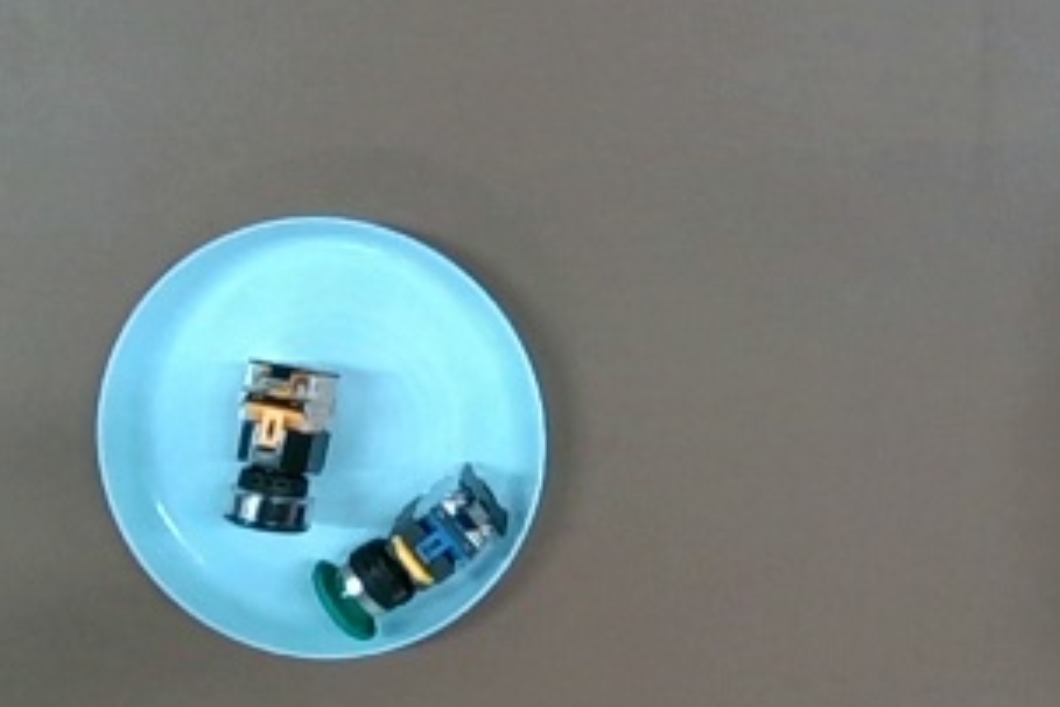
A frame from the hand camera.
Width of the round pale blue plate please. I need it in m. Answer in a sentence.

The round pale blue plate is approximately 0.19 m in width.

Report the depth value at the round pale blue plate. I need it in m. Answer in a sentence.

The camera's distance to the round pale blue plate comes out to 0.57 m.

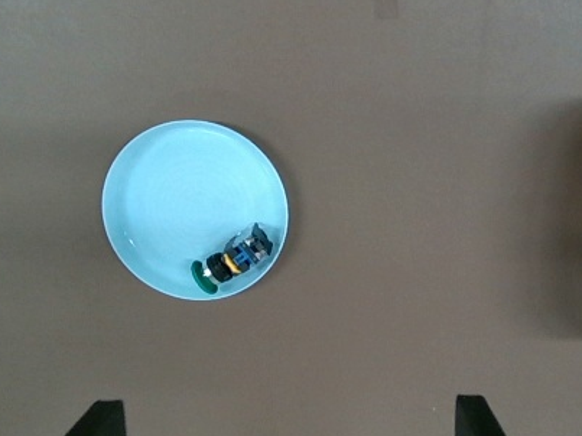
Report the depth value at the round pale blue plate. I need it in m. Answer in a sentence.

The camera's distance to the round pale blue plate comes out to 0.56 m.

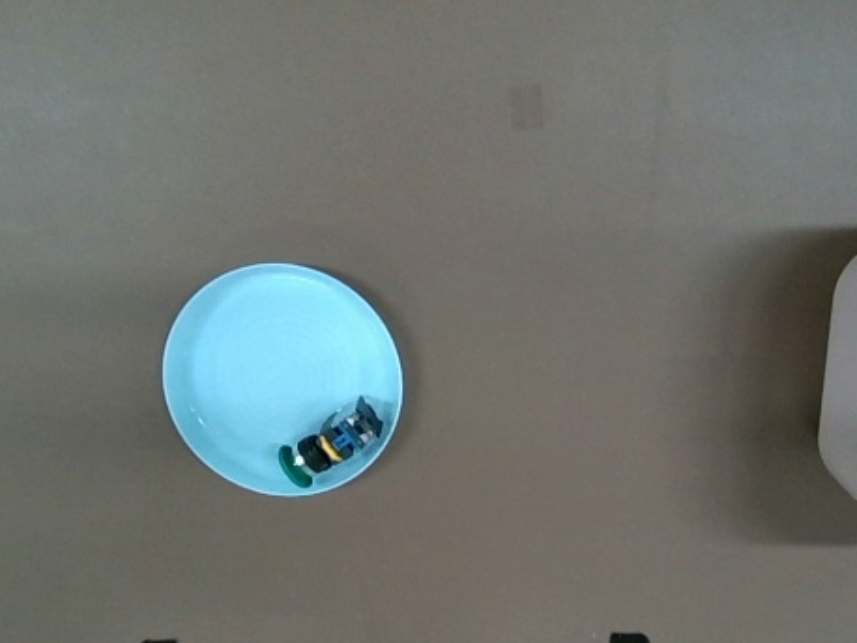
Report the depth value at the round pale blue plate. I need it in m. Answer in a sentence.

The camera's distance to the round pale blue plate comes out to 0.56 m.

